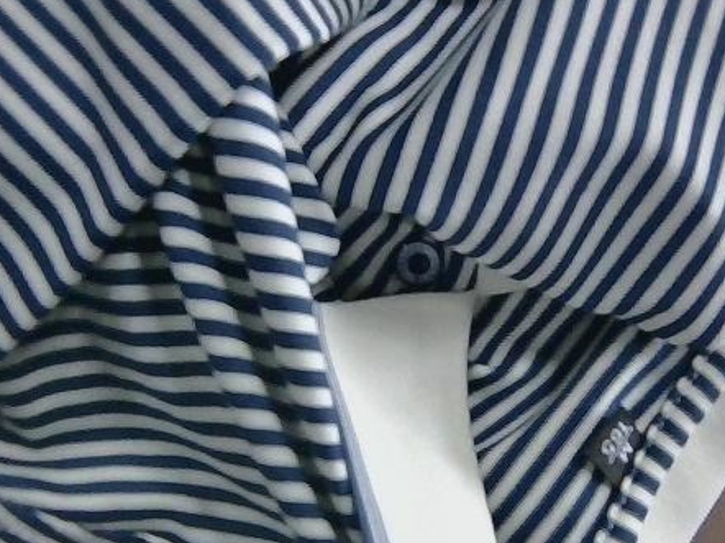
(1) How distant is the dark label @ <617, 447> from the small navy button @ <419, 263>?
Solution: 62 millimeters
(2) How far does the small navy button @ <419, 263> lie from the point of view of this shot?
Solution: 172 millimeters
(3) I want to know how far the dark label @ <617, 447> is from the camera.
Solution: 168 millimeters
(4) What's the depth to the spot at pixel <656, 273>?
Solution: 159 millimeters
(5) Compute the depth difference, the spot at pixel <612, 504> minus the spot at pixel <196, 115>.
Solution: 29 millimeters
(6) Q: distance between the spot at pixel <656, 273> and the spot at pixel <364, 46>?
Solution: 77 millimeters
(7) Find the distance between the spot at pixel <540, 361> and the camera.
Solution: 174 millimeters
